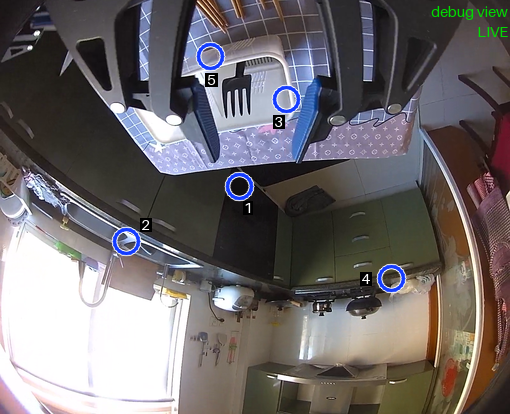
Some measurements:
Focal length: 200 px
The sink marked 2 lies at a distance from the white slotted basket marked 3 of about 1.012 m.
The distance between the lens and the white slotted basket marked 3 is 0.150 m.
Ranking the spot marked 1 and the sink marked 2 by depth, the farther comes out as the spot marked 1.
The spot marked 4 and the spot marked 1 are 1.313 m apart.
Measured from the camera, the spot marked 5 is 0.158 m away.
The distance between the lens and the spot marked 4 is 1.109 m.
